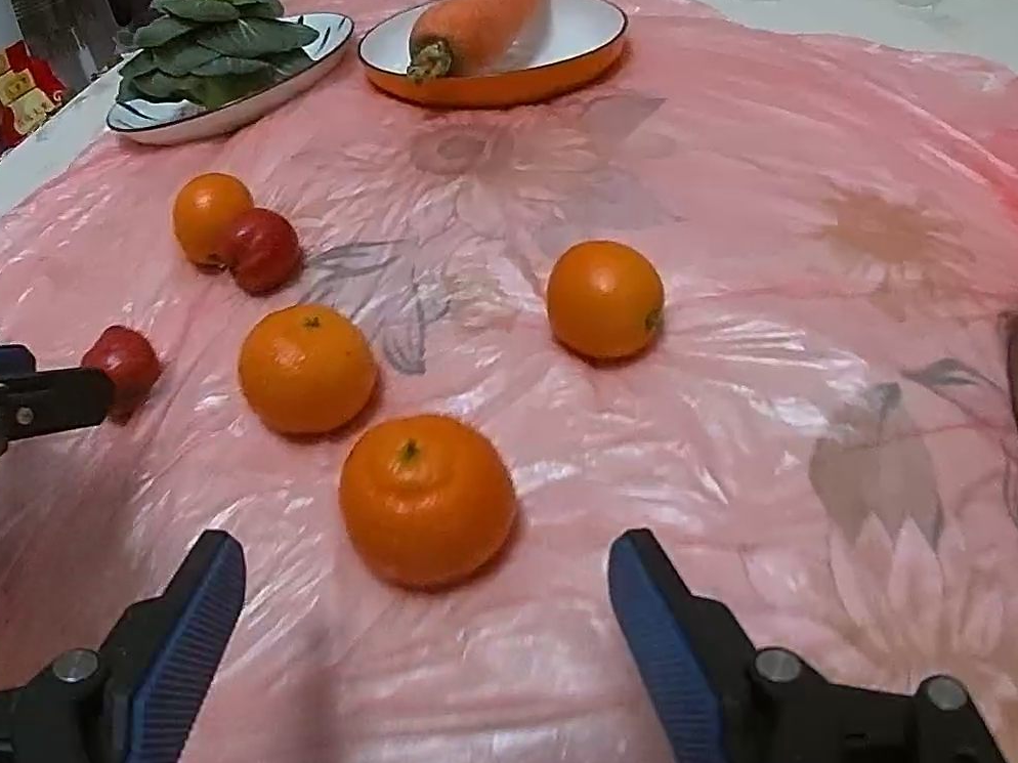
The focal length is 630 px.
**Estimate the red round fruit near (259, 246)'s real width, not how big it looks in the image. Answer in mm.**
31 millimeters

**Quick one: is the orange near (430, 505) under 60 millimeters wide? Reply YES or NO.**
YES

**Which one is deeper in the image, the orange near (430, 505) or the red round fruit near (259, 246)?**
the red round fruit

